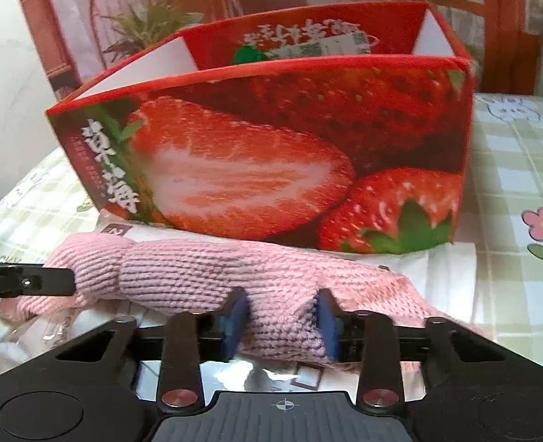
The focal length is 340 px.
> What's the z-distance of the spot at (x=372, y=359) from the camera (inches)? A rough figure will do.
3 inches.
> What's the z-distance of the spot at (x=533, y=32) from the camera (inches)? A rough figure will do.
13 inches.
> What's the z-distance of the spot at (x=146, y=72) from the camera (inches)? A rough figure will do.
14 inches.
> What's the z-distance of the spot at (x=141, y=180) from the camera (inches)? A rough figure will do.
10 inches.
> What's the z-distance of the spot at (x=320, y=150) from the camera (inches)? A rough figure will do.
7 inches.
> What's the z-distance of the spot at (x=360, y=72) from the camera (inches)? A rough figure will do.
6 inches.
